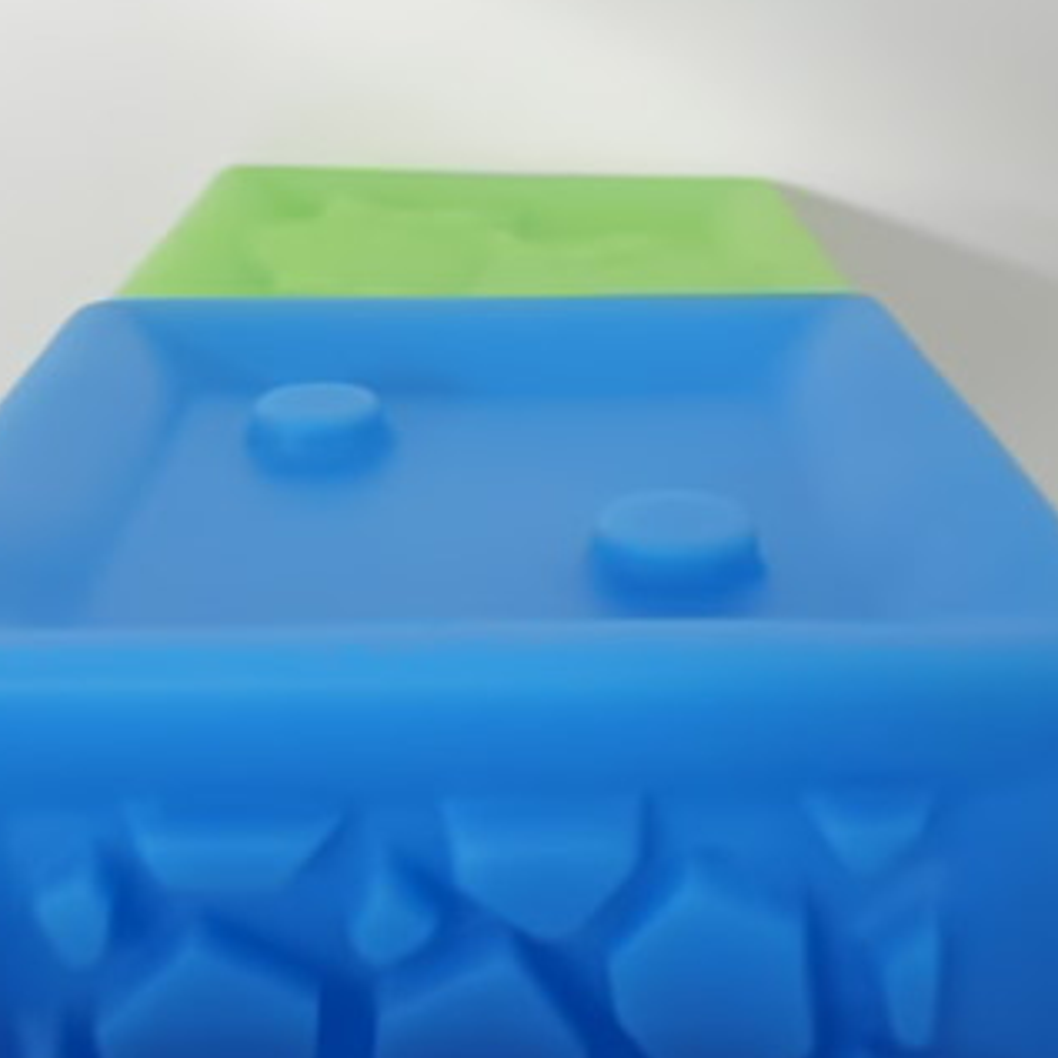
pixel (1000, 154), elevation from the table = 0.0 inches
